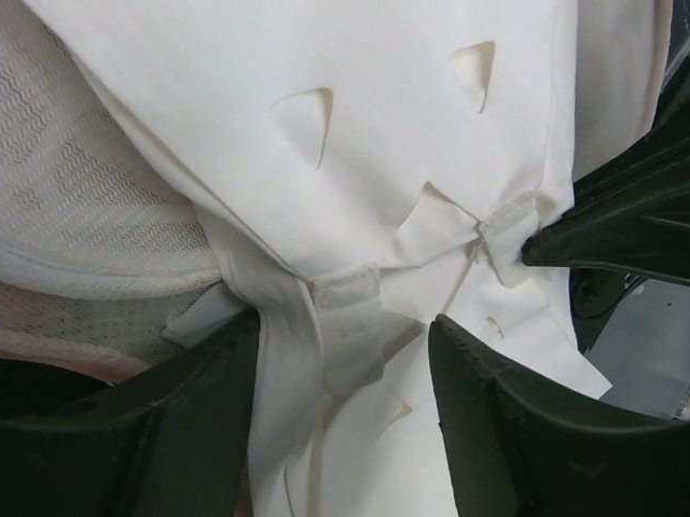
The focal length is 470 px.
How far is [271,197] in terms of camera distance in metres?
0.10

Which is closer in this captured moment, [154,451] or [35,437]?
[35,437]

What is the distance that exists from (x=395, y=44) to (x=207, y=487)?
10.6 centimetres

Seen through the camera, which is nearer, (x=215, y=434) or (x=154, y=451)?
(x=154, y=451)

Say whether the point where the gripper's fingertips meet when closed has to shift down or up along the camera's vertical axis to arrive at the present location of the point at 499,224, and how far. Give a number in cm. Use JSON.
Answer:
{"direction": "up", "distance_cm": 2.9}

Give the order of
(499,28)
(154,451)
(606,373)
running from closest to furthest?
(154,451), (499,28), (606,373)

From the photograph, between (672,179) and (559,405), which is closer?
(559,405)

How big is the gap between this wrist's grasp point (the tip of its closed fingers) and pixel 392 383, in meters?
0.03

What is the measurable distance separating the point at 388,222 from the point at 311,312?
31 millimetres

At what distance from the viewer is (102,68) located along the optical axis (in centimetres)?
8.1

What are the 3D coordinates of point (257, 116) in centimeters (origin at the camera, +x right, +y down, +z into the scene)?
(-1.8, -3.0, 9.8)

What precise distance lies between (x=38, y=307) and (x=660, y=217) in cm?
17.6

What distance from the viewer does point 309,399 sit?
0.421 feet

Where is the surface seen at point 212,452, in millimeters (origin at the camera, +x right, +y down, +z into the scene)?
(-27, 40, 96)

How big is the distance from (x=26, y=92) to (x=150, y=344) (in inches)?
2.56

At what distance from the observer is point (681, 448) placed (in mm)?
40

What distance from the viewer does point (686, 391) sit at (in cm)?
64.5

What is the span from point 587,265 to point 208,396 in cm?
13.1

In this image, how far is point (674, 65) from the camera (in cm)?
33.6

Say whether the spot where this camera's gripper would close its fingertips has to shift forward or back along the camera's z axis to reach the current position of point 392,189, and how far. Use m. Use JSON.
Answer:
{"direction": "back", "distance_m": 0.032}

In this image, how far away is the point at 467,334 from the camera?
0.394ft

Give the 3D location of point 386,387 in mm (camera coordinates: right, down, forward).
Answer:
(14, 42, 153)

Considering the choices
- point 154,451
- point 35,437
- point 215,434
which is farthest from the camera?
point 215,434

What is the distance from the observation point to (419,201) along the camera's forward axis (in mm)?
125

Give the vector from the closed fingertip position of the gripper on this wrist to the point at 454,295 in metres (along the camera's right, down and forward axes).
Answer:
(0.037, -0.007, 0.007)

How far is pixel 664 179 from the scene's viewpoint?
0.14m
